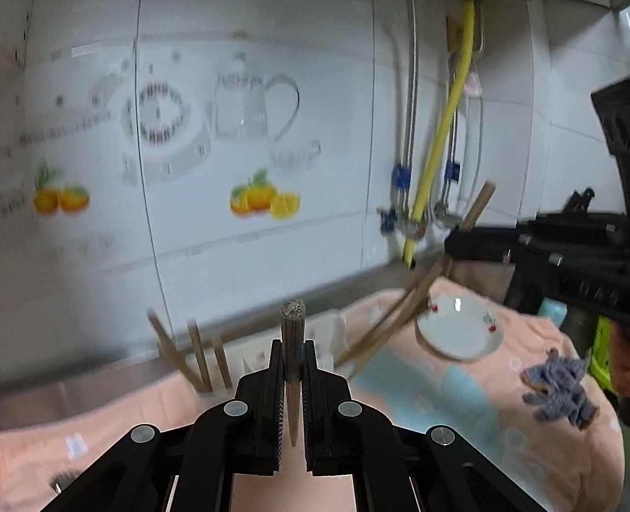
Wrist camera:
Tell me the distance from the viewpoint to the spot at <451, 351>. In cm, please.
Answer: 48.3cm
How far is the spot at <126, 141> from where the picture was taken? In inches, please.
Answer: 9.6in
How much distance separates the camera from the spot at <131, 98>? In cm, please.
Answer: 22.8cm
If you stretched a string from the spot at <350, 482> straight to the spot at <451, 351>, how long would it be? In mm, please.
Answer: 300mm
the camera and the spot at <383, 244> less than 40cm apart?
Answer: no
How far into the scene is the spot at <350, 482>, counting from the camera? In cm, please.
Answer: 28.5cm
